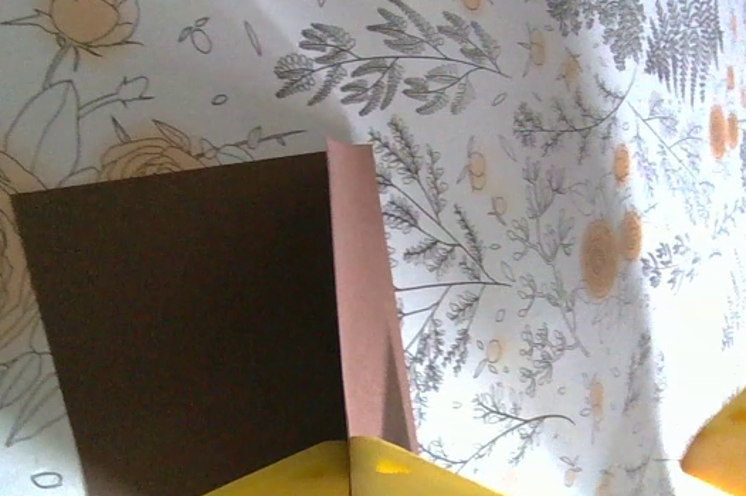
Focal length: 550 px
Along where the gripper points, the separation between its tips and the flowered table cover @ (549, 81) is 6.9 inches.
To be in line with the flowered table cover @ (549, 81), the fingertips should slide 3.4 inches to the right.
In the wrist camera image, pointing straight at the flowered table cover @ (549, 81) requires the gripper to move up.
